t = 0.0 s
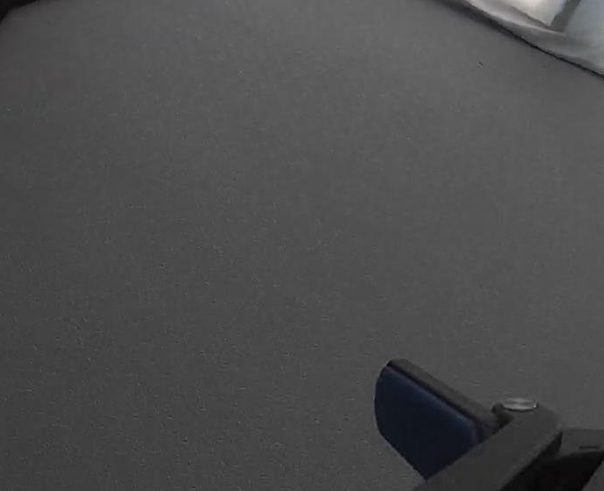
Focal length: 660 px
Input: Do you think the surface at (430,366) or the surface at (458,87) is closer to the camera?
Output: The surface at (430,366)
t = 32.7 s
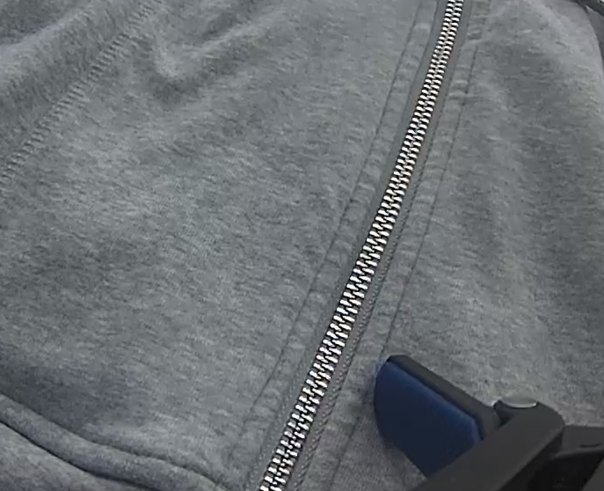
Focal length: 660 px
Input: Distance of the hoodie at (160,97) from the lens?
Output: 18.1 cm
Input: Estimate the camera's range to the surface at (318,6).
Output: 20.6 cm
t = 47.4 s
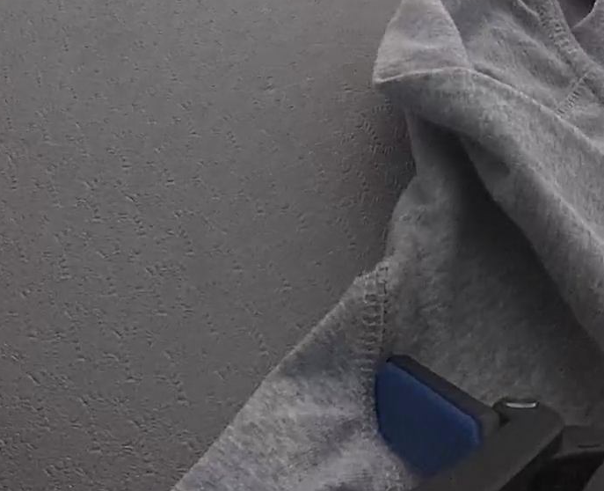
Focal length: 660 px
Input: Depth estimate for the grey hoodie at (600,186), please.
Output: 16.2 cm
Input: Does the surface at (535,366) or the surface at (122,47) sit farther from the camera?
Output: The surface at (122,47)
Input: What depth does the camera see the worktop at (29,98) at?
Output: 19.4 cm
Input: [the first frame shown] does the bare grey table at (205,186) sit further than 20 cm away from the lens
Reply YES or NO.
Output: YES
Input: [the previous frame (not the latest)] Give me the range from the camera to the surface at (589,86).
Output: 19.5 cm
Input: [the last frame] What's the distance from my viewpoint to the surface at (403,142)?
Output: 20.7 cm
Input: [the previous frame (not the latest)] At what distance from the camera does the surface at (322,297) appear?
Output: 16.1 cm
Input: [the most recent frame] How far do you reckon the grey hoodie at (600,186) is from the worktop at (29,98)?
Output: 17.3 cm
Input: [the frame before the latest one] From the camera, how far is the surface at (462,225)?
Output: 17.5 cm
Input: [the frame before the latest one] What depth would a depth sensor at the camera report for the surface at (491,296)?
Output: 16.6 cm
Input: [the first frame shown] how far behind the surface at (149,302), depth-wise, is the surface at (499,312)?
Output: 5.7 cm
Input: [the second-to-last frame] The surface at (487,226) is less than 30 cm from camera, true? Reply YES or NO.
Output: YES
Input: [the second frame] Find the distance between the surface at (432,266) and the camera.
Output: 16.9 cm
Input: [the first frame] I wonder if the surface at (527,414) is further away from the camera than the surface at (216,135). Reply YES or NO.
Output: NO
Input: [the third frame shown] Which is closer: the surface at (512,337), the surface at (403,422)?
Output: The surface at (403,422)
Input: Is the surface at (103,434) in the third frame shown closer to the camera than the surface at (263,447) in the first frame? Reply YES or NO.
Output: YES
